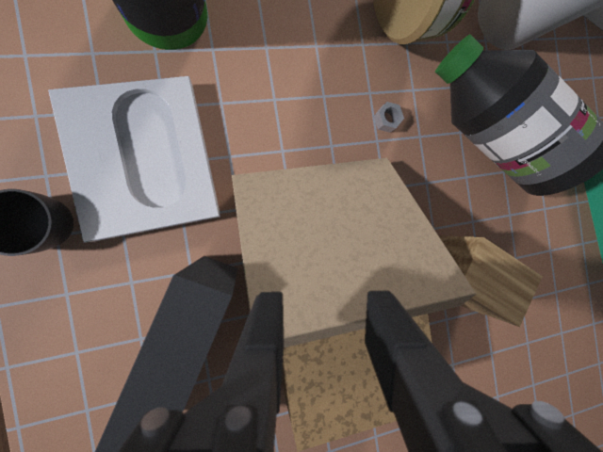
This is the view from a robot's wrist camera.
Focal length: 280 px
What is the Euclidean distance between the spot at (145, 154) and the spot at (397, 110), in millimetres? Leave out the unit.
192

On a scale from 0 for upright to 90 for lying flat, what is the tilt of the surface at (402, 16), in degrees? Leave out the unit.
0

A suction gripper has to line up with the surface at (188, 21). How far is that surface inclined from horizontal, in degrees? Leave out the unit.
90

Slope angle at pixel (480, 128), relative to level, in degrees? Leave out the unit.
85

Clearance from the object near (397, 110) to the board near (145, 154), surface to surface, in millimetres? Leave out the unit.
136

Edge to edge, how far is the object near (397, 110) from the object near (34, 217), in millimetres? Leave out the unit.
231

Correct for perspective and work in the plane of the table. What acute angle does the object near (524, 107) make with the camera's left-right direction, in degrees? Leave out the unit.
37

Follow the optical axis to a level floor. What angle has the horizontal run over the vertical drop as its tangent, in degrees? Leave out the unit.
11

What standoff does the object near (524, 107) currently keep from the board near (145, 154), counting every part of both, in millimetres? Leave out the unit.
180

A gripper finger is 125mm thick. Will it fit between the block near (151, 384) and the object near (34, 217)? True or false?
False

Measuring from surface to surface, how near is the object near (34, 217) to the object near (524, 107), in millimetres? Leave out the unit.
276

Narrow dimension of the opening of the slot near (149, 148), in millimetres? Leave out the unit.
37

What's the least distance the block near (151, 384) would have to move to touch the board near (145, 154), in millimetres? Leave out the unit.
25

